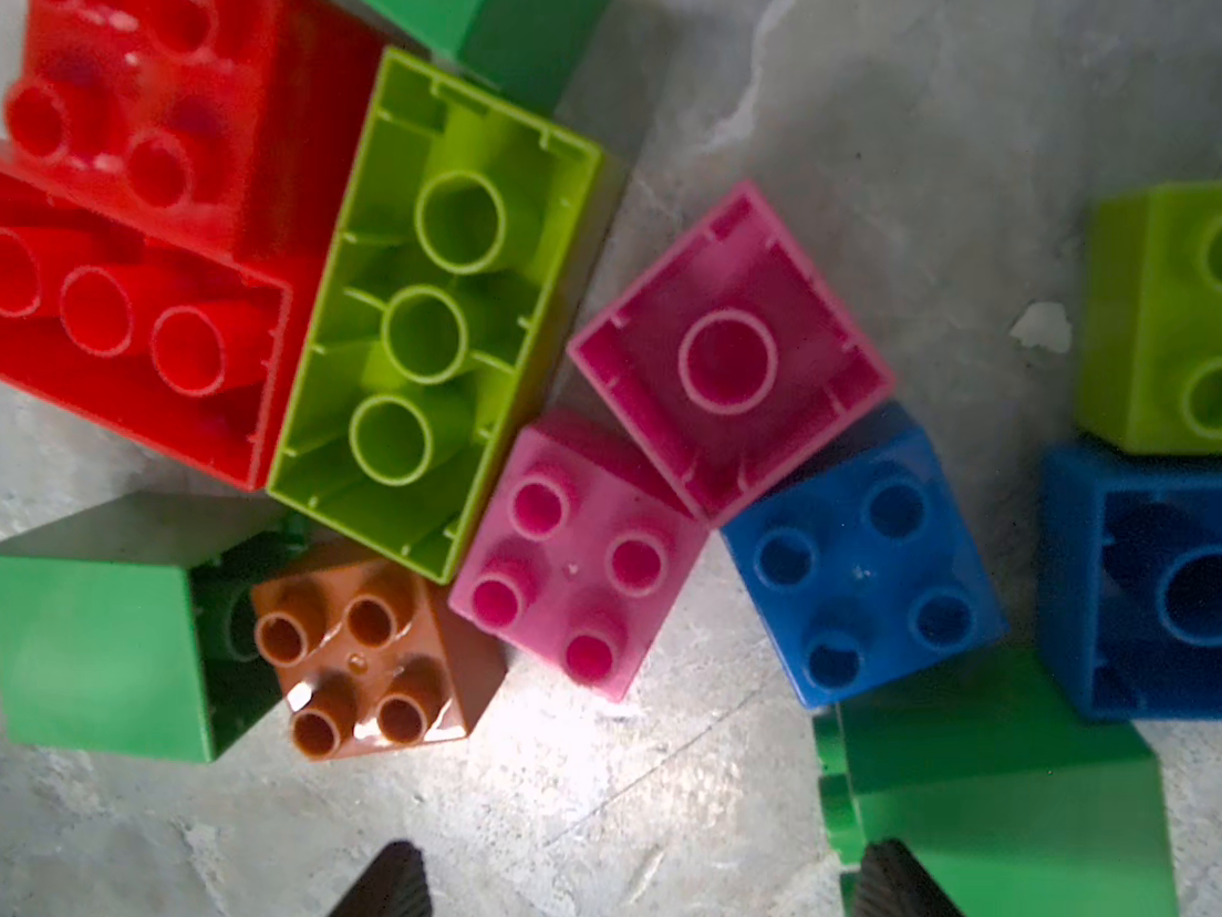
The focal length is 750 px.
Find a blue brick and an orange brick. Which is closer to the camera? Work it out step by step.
Blue brick: at (1199, 556), depth ~ 9.8 cm
Orange brick: at (387, 667), depth ~ 12.6 cm
Compare the depths: 9.8 < 12.6
Answer: blue brick
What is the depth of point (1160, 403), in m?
0.096
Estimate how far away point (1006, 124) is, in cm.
11.3
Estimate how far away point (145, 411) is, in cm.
12.1
